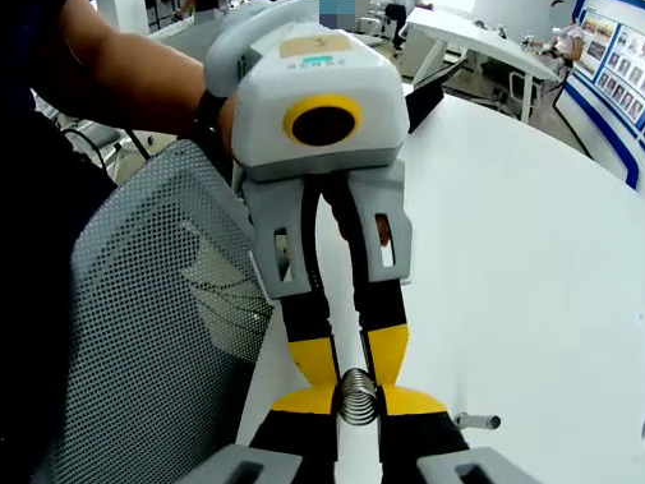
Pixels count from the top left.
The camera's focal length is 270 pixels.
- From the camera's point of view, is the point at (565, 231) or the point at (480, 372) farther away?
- The point at (565, 231) is the farther one.
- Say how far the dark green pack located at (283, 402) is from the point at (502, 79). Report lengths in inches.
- No dark green pack in view, so I can't say.
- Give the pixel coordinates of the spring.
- (356, 396)
